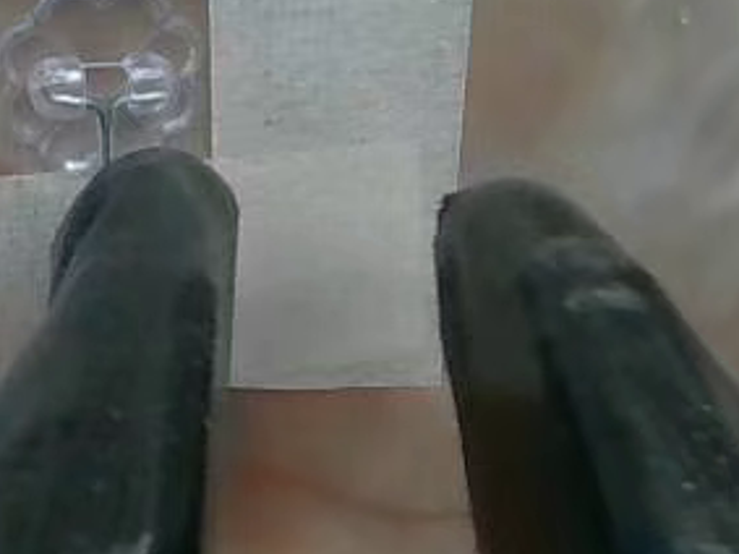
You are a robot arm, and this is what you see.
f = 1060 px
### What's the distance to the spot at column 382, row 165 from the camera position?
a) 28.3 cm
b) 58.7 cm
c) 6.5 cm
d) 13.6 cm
d

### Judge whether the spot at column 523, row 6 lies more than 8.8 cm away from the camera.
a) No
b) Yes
b

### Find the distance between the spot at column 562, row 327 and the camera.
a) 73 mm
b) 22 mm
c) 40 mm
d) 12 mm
a

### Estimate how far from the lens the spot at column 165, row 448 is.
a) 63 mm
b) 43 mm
a

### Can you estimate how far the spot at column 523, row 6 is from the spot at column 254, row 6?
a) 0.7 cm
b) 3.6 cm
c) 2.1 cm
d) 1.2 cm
b

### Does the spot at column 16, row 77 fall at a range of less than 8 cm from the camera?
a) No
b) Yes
a

